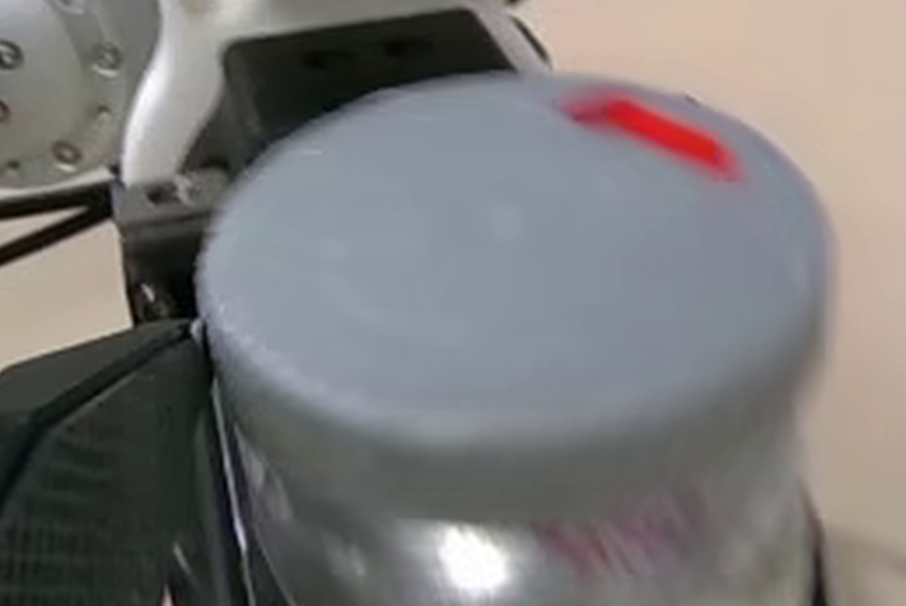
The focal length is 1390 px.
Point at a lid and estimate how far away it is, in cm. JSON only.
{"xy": [505, 292], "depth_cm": 9.9}
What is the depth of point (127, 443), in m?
0.08
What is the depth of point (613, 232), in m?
0.10
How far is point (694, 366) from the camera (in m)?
0.09
